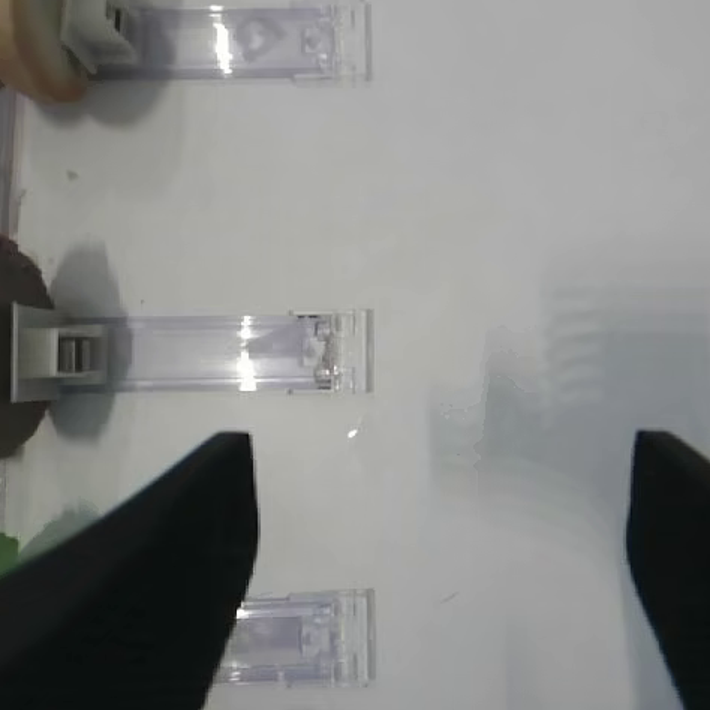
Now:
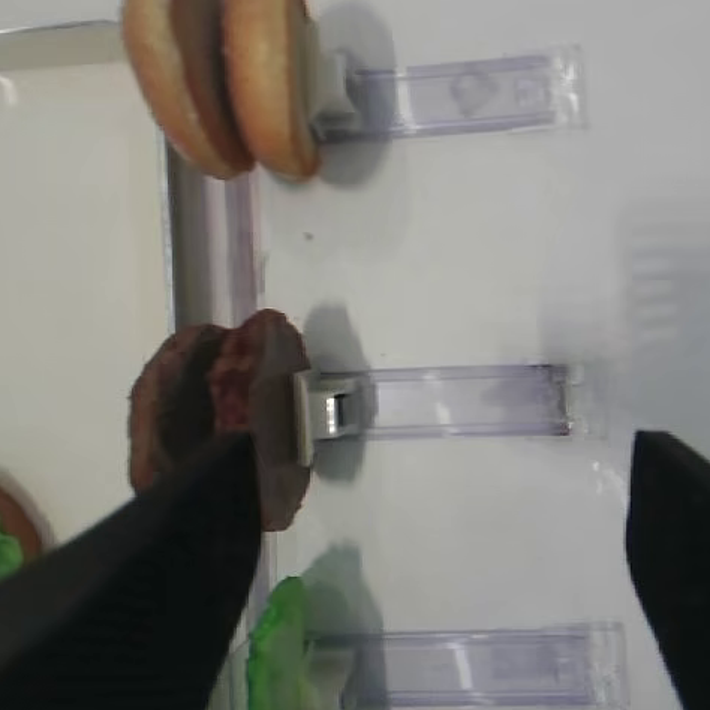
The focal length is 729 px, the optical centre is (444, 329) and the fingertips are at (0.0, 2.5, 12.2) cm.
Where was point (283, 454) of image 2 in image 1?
out of view
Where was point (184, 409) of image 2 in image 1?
out of view
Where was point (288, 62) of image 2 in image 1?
out of view
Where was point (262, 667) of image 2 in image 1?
out of view
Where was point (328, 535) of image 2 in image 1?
[64, 498]
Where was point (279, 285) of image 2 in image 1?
[34, 224]
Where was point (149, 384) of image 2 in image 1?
out of view
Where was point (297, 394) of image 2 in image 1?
[12, 326]
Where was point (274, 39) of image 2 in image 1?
out of view
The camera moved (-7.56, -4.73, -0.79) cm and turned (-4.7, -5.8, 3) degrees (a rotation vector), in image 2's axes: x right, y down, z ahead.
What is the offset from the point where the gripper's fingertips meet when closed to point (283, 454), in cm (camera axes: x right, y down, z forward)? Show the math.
In image 1: out of view, so can't triangulate
Estimated depth ~ 29.8 cm
Right of the camera = (x - centre x) * depth / focal length = (283 - 444) * 29.8 / 729 = -6.6 cm
Down from the camera = (y - centre y) * depth / focal length = (454 - 329) * 29.8 / 729 = 5.1 cm
From the fingertips = (right, down, depth) - fingertips = (-6.6, 5.1, 29.8) - (0.0, 2.5, 12.2) = (-6.6, 2.6, 17.6) cm
Between the fingers? no
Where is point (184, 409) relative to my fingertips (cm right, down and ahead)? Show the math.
In image 1: out of view, so can't triangulate
Estimated depth ~ 28.7 cm
Right of the camera = (x - centre x) * depth / focal length = (184 - 444) * 28.7 / 729 = -10.2 cm
Down from the camera = (y - centre y) * depth / focal length = (409 - 329) * 28.7 / 729 = 3.1 cm
From the fingertips = (right, down, depth) - fingertips = (-10.2, 3.1, 28.7) - (0.0, 2.5, 12.2) = (-10.2, 0.6, 16.5) cm
Between the fingers? no
